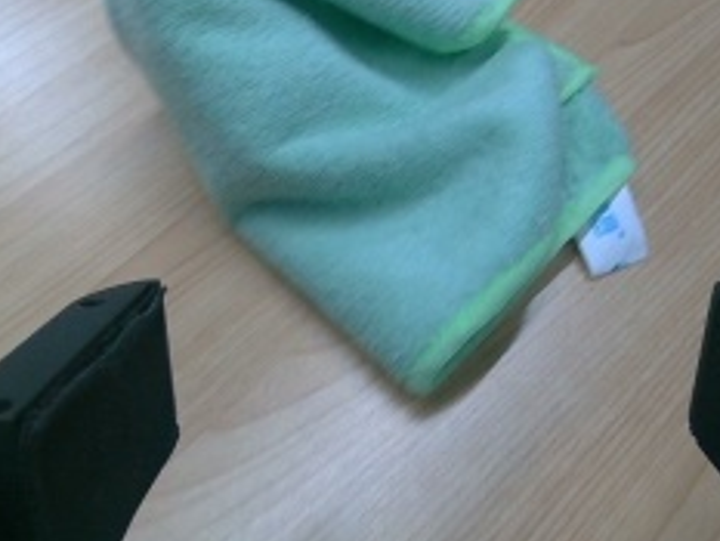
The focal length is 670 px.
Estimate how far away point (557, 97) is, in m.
0.20
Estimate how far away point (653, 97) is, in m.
0.23
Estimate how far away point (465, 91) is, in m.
0.20
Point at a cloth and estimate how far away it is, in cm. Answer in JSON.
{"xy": [387, 143], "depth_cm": 18.5}
